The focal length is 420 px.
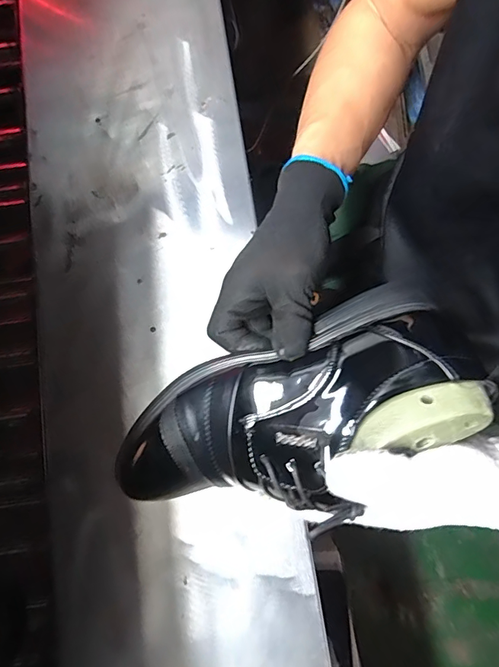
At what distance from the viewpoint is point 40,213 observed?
1.384ft

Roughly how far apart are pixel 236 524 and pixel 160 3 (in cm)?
57.3

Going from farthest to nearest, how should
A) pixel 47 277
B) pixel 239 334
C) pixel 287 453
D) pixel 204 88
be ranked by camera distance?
pixel 204 88 > pixel 47 277 > pixel 239 334 > pixel 287 453

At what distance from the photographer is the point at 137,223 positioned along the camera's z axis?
1.419 feet

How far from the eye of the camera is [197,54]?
474mm

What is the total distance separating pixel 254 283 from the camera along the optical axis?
0.31 meters

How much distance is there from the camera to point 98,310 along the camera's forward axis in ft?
1.36

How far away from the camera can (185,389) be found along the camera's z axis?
0.32 m

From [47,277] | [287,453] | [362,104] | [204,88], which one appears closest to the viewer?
[287,453]

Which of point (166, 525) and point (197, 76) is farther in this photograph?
point (197, 76)

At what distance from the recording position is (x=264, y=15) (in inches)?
46.81

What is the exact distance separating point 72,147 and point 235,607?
0.48 meters

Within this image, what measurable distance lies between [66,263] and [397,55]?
0.36m

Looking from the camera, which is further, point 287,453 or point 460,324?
point 460,324

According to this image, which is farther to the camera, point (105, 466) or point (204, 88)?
point (204, 88)

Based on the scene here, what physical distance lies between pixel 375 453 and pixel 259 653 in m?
0.25

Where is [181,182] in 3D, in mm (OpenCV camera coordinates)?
(-75, -163, 447)

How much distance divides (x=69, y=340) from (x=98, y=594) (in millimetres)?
229

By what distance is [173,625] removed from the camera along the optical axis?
1.219 feet

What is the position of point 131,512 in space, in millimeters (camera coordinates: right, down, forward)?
(-108, 160, 380)

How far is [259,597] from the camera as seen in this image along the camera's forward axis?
1.250 ft

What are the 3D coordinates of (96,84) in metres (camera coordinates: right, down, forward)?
(-0.173, -0.279, 0.457)

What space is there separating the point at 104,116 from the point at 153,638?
51.4cm
